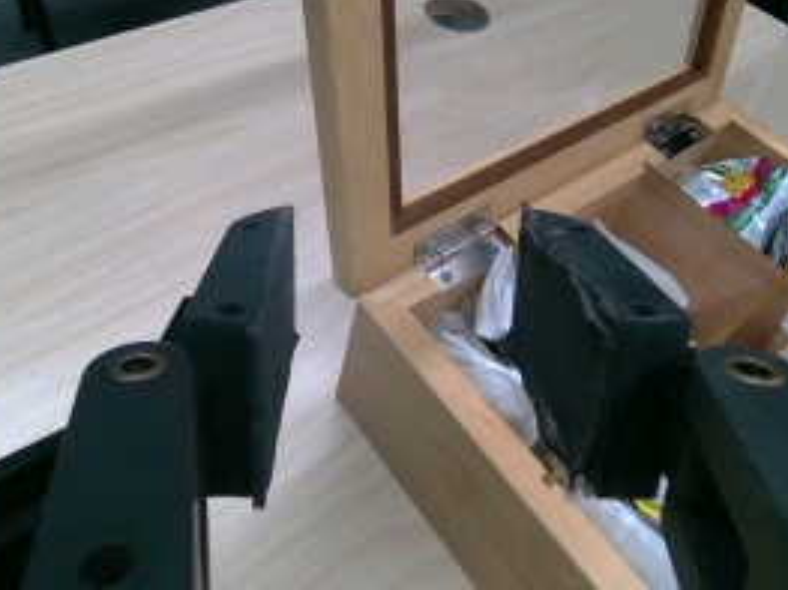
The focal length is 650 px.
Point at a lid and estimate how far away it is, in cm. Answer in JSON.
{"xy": [510, 43], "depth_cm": 22.5}
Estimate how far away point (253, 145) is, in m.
0.37
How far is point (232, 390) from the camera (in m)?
0.08
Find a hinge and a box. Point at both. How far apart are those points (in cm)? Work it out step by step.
Hinge: pixel (456, 253), depth: about 23.7 cm
Box: pixel (567, 13), depth: about 23.8 cm
Difference in the image plane: about 9.7 cm
Depth difference = 23.8 - 23.7 = 0.1 cm
Distance = sqrt(difference in the image plane^2 + depth difference^2) = sqrt(9.7^2 + 0.1^2) = 9.7 cm
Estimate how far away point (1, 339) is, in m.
0.27
